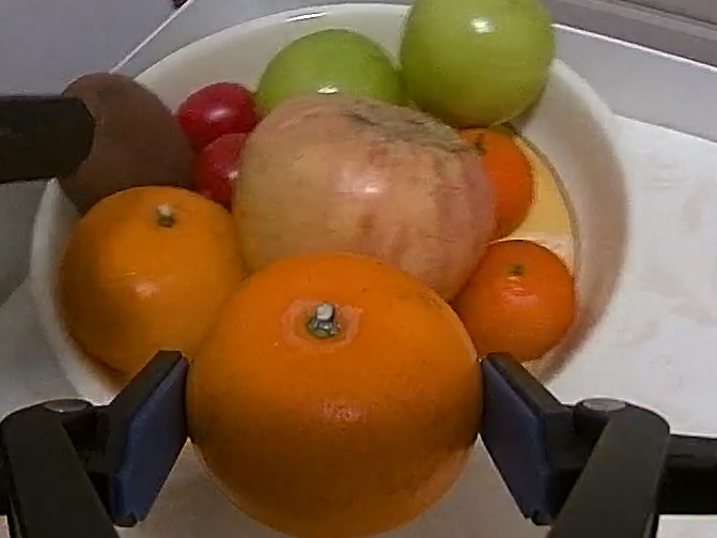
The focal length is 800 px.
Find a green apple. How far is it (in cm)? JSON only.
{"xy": [480, 40], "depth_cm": 25.5}
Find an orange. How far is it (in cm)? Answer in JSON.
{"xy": [331, 387], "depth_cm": 11.5}
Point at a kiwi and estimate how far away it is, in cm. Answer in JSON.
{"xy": [142, 145], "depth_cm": 25.3}
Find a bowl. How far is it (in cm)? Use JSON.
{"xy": [570, 126], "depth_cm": 27.8}
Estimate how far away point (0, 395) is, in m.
0.253
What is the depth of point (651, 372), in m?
0.235
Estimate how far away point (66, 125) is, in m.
0.168
